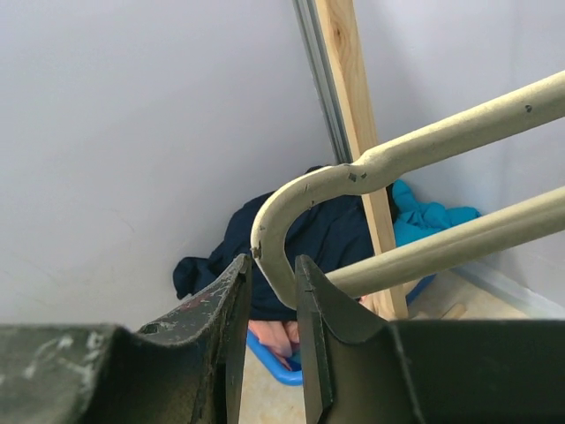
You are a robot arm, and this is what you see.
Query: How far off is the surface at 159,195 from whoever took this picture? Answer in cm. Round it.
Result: It's 60 centimeters away.
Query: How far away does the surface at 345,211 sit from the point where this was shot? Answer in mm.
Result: About 635 millimeters.
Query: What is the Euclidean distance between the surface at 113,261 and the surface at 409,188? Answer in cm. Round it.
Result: ~56 centimeters
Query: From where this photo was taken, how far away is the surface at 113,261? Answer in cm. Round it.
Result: Somewhere near 60 centimeters.
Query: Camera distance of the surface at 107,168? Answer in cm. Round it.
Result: Close to 54 centimeters.
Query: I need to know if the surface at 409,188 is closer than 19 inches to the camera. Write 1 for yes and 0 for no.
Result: 0
